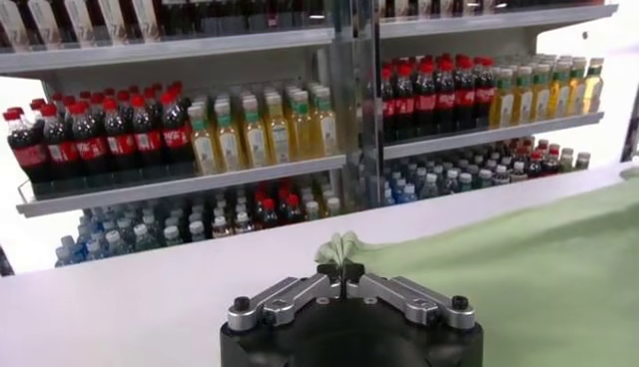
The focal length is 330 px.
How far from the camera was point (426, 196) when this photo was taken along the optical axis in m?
1.142

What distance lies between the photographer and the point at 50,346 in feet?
0.983

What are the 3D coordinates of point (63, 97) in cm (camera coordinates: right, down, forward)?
(-83.5, -29.9, 106.3)

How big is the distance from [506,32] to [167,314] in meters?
1.640

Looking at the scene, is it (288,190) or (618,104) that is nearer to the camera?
(288,190)

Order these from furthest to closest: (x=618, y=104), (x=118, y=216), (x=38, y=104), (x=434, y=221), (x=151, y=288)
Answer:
1. (x=618, y=104)
2. (x=118, y=216)
3. (x=38, y=104)
4. (x=434, y=221)
5. (x=151, y=288)

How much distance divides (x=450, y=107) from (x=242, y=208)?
2.461ft

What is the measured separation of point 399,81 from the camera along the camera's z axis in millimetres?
1013

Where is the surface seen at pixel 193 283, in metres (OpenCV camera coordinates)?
(-0.142, 0.106, 0.369)

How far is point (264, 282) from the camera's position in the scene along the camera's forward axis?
36.0 centimetres

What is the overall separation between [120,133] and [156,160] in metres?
0.110

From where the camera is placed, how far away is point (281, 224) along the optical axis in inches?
41.12

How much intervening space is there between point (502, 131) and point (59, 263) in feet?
4.701

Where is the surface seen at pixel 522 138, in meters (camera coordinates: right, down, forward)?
(0.829, -0.207, 1.335)

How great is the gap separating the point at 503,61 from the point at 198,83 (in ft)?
3.873

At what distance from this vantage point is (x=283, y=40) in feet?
2.911

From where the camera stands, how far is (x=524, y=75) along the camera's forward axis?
108.9cm

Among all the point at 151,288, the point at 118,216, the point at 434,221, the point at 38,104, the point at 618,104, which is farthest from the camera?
the point at 618,104

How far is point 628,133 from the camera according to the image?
1.138m

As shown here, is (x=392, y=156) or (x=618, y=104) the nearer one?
(x=392, y=156)

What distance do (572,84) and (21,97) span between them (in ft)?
6.789

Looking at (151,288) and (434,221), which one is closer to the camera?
(151,288)

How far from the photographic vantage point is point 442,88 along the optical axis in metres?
1.042
